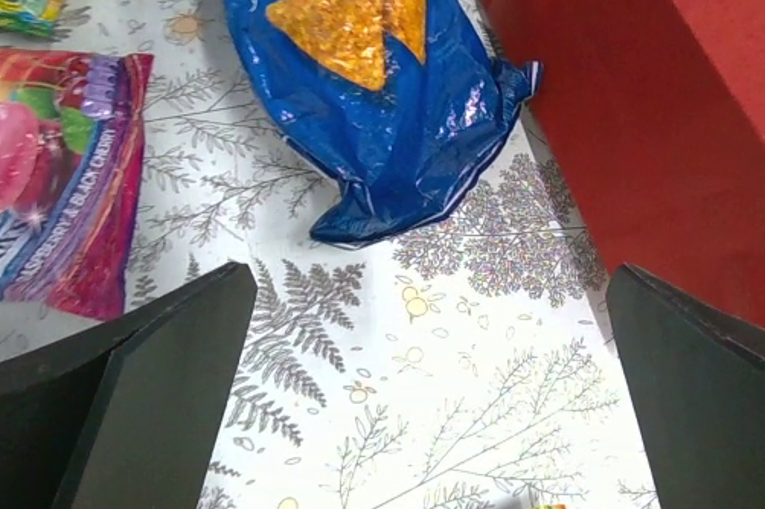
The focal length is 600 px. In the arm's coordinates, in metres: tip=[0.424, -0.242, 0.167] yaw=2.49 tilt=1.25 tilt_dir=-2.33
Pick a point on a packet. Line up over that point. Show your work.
Packet: at (49, 121)
Where the gripper would land: (336, 345)
Offset right in the image ≈ -0.134 m
Offset up in the image ≈ 0.085 m
Image right, in the arm's axes = (cos(yaw), sin(yaw)) = (cos(2.49), sin(2.49)) = (-0.795, 0.606)
Image up, in the arm's axes = (-sin(yaw), cos(yaw)) = (-0.606, -0.795)
Move = offset right * image right + offset up * image up = -0.134 * (-0.795, 0.606) + 0.085 * (-0.606, -0.795) = (0.055, -0.149) m
Goal = tip + move = (0.424, -0.242) + (0.055, -0.149) = (0.479, -0.391) m
Length of the move = sqrt(0.055^2 + (-0.149)^2) = 0.159 m
Lined up before moving (within 0.02 m)? 0.159 >= 0.02, so no
